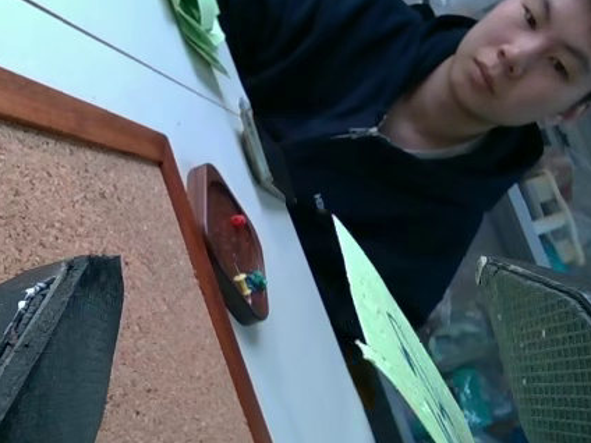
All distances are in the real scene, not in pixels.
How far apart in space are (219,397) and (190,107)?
25.7 centimetres

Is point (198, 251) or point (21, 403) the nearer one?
point (21, 403)

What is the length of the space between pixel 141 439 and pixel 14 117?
0.114m

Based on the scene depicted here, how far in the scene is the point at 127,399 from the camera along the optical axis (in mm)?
177

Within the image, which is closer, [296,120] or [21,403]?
[21,403]

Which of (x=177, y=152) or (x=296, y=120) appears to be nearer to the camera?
(x=177, y=152)

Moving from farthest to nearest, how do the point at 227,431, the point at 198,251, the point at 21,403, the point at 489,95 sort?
the point at 489,95, the point at 198,251, the point at 227,431, the point at 21,403

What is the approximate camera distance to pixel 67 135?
201mm

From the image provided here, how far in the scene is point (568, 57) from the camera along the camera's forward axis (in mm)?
653

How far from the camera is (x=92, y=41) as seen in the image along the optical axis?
0.943 feet

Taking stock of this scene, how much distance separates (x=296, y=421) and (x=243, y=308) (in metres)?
0.106

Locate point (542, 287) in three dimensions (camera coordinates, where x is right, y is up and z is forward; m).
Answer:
(0.038, -0.010, 0.087)

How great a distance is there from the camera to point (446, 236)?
2.849 ft

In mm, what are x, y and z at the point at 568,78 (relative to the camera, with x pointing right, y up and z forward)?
(317, 167, 670)

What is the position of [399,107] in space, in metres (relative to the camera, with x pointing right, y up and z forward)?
(0.153, 0.170, 0.839)

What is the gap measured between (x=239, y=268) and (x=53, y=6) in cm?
19.1

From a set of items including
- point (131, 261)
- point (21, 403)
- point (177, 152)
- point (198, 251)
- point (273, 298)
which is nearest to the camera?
point (21, 403)

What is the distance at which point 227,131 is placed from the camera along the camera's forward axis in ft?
1.941

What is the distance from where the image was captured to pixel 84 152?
21.1 centimetres

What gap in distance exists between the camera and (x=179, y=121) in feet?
1.283

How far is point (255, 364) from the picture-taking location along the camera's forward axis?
35.5 cm

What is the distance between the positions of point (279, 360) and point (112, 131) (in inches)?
9.46

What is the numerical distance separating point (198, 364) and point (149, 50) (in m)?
0.239
